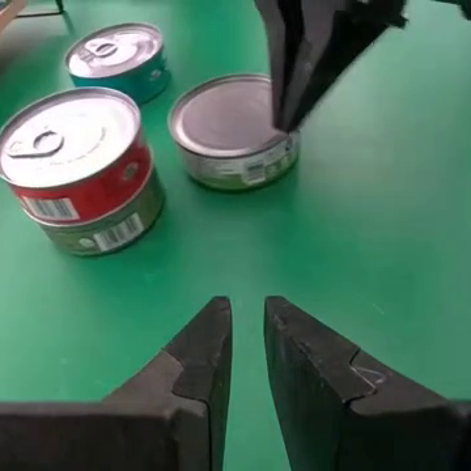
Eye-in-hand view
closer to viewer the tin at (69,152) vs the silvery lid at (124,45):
tin
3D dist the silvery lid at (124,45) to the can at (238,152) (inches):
7
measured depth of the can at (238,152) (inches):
10
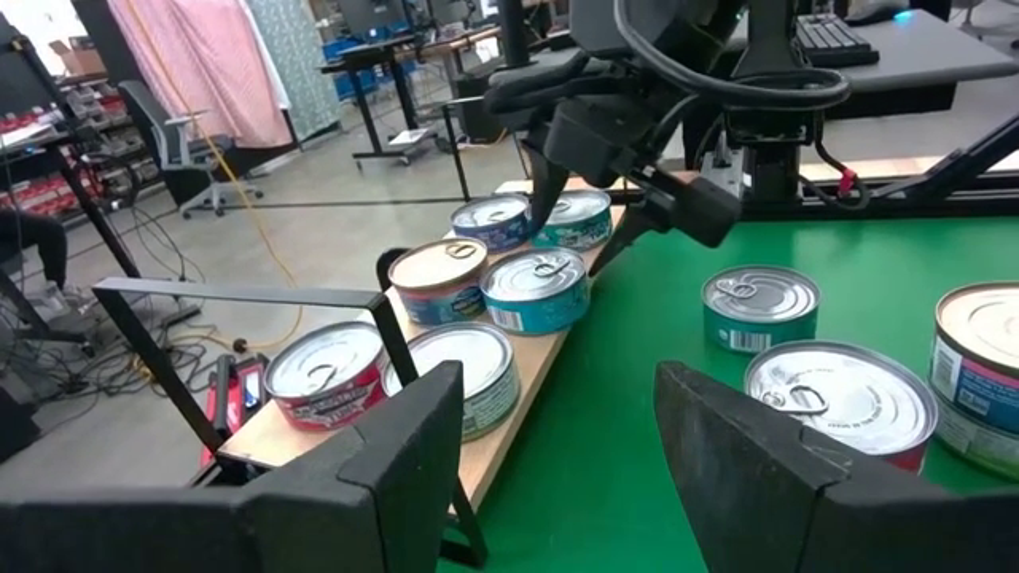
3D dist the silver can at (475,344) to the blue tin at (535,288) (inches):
3
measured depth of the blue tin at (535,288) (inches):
15
